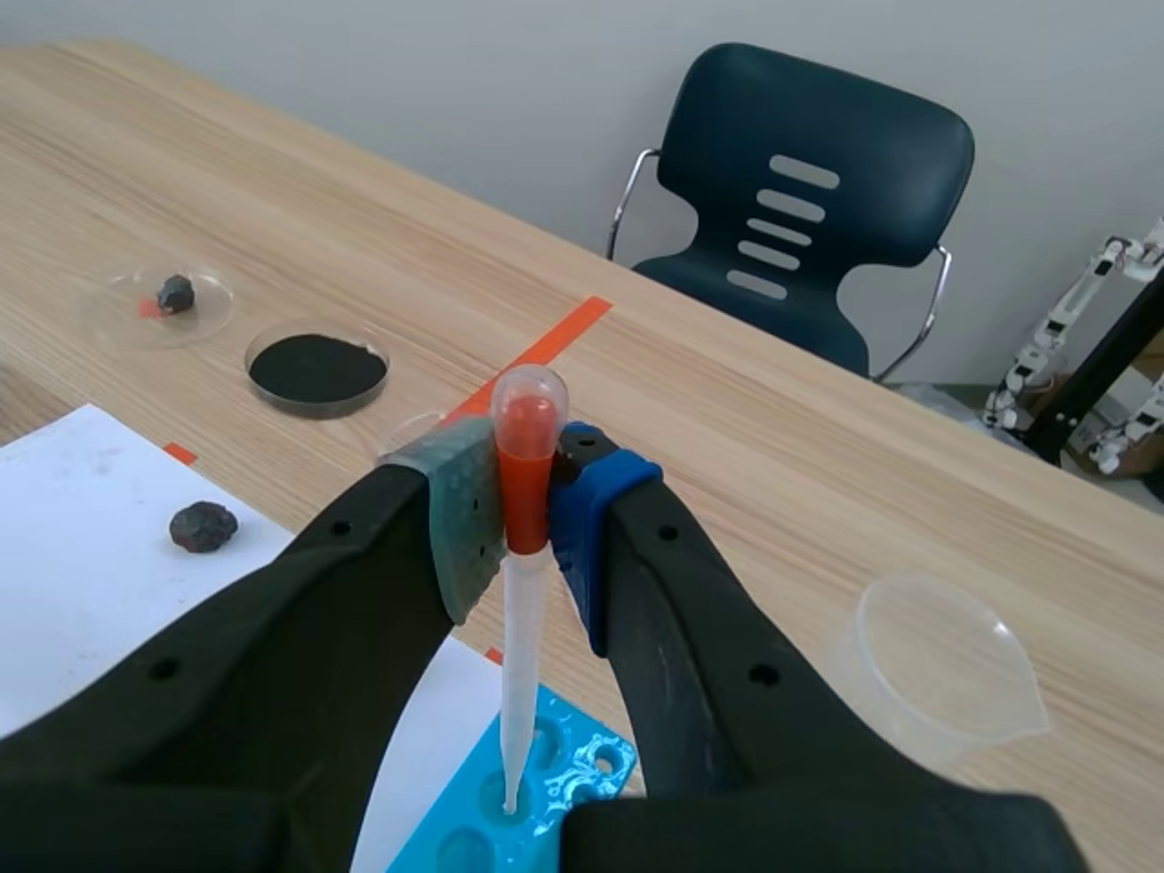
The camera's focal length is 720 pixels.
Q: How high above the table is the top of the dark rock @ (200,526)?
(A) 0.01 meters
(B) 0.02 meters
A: B
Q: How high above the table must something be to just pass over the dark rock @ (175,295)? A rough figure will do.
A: 0.02 meters
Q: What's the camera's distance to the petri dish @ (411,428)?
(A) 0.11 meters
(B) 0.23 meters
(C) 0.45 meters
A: C
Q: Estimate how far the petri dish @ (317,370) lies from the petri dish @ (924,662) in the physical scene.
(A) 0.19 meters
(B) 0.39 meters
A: B
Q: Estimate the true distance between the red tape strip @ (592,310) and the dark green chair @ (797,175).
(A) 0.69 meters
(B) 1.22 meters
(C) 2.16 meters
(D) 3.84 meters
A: A
